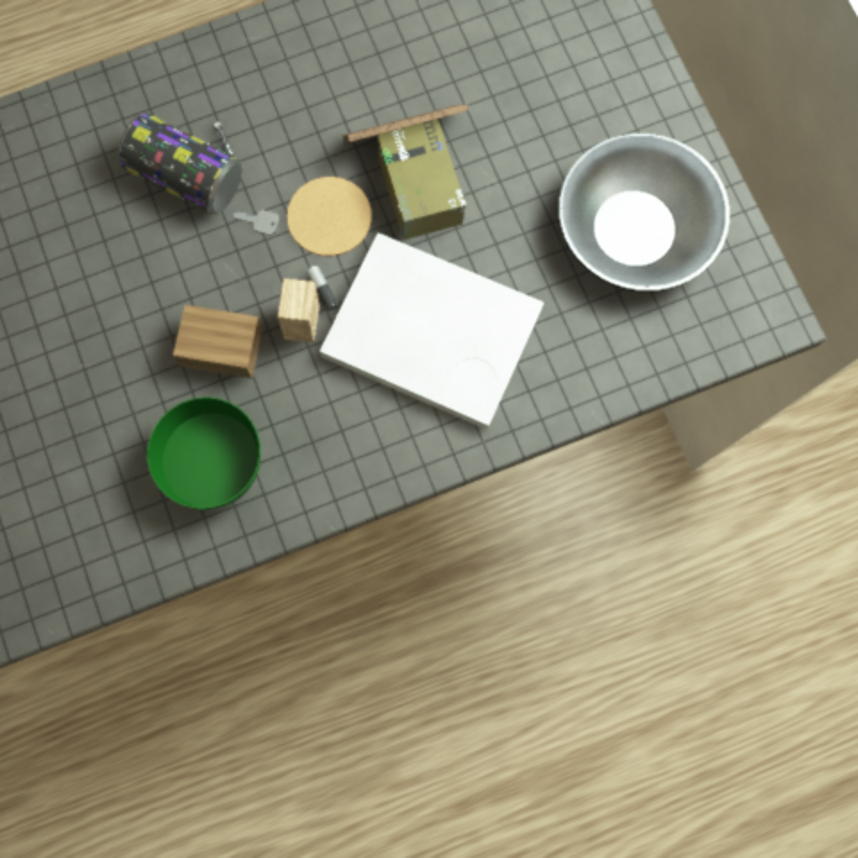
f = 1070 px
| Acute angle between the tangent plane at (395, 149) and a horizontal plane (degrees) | 0 |
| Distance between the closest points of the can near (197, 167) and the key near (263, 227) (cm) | 1.0 |
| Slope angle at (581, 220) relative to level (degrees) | 32 |
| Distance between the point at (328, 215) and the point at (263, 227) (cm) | 7.3 |
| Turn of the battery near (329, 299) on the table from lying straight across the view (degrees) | 61 |
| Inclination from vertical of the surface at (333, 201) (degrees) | 90 |
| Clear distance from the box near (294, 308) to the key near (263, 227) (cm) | 8.3 |
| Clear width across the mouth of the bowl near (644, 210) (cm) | 17.3 |
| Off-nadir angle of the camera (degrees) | 13 |
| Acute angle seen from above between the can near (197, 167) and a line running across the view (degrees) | 28 |
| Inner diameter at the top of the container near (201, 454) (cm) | 11.3 |
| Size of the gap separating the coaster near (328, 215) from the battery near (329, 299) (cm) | 1.6 |
